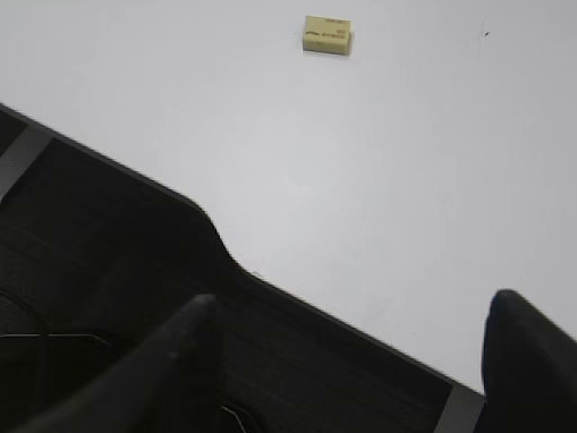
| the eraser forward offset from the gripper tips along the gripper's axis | 29.8 cm |
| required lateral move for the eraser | Left |
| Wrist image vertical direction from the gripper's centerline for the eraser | Up |
